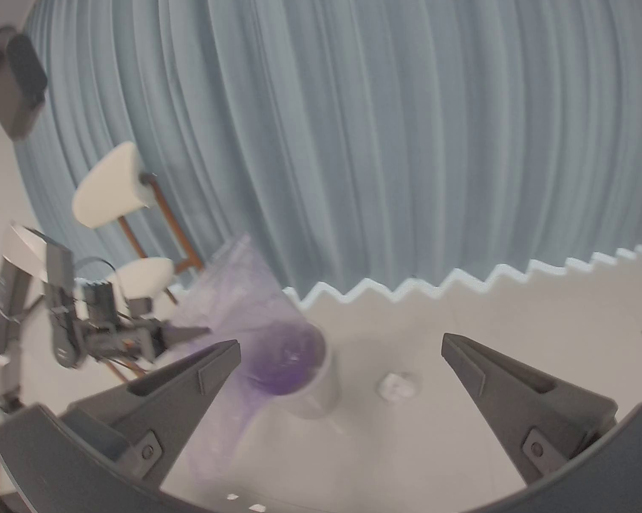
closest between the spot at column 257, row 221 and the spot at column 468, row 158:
the spot at column 468, row 158
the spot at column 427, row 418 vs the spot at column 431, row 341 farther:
the spot at column 431, row 341
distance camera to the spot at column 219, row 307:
0.340 metres
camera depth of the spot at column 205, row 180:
0.687 metres
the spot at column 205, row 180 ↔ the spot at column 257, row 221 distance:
0.238 metres
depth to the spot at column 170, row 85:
0.517 metres
